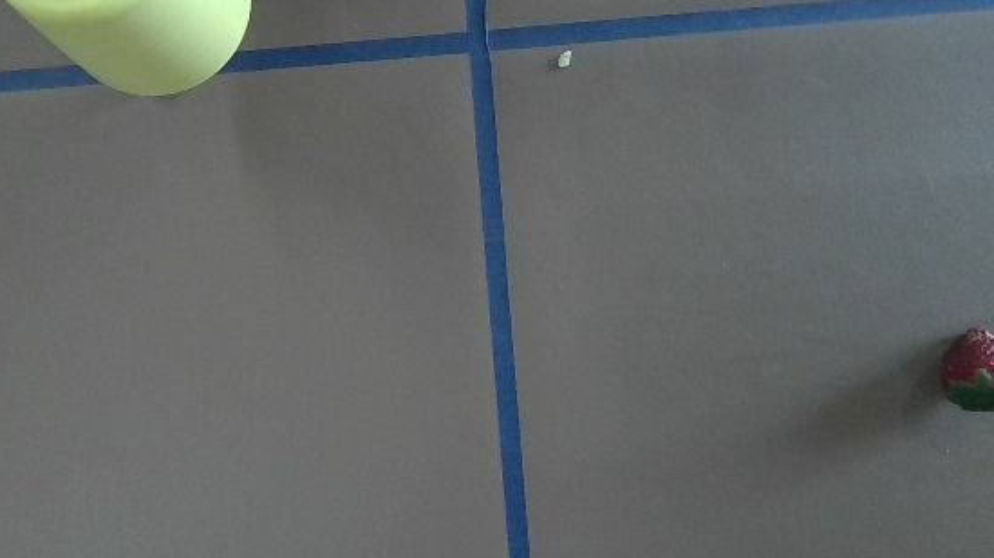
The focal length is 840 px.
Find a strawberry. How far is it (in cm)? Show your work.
Position in the image: (967, 363)
Edges: (966, 333), (966, 409)
Apparent span = 409 - 333 = 76 px
Actual span ≈ 3.4 cm
Depth = focal length · actual span / apparent span = 840 · 3.4 / 76 = 37.6 cm
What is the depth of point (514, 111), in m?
0.39
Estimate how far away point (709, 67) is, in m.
0.39
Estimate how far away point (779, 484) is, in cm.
39.1
